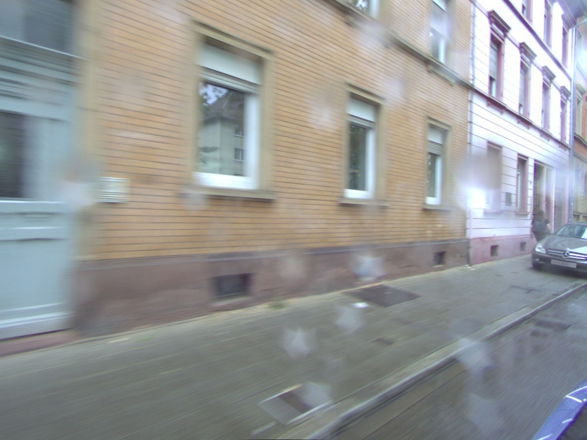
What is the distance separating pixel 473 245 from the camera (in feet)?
32.2

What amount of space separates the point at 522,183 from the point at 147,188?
548 inches

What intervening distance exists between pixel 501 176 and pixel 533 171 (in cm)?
330

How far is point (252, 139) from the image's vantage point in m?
5.30

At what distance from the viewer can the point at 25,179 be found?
3496mm

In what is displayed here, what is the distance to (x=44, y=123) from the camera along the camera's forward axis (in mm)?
3553

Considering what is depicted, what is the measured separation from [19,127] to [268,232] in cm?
310

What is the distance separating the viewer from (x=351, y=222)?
6494mm

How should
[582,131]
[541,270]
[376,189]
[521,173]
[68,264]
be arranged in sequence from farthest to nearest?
1. [582,131]
2. [521,173]
3. [541,270]
4. [376,189]
5. [68,264]

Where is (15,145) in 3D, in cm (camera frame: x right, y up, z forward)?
(-262, 68, 336)

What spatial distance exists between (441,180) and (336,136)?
4.38m

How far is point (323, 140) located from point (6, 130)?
4176 mm

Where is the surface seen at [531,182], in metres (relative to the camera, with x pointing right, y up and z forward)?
(8.70, 1.33, 13.53)

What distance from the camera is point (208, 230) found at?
4.61m

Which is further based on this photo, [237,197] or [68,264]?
[237,197]

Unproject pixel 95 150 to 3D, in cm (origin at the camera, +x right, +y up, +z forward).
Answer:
(-202, 68, 367)

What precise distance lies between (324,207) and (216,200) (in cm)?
205

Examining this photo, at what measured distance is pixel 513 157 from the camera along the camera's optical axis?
40.1 ft

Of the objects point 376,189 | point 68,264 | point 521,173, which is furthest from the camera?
point 521,173

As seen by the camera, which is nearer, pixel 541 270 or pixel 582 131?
pixel 541 270

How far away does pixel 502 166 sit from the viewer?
456 inches

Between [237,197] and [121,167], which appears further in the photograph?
[237,197]

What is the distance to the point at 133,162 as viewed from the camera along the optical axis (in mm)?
3953
